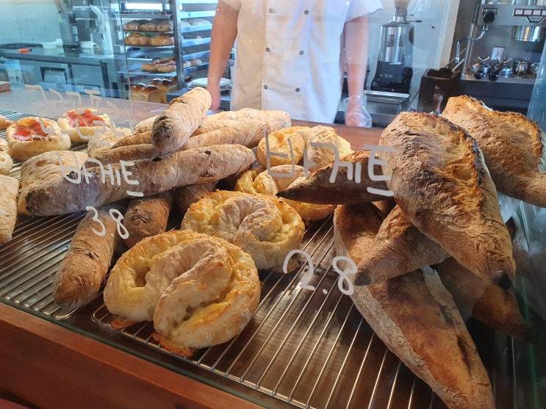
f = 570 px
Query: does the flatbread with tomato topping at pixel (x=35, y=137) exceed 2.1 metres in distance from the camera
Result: No
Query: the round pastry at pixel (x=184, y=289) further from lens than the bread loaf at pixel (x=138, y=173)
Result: No
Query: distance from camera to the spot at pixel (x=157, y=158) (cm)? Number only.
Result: 76.5
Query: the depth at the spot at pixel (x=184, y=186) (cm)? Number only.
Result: 81.1
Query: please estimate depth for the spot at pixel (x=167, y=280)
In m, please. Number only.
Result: 0.632
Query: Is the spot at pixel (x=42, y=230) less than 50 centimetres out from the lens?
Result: No
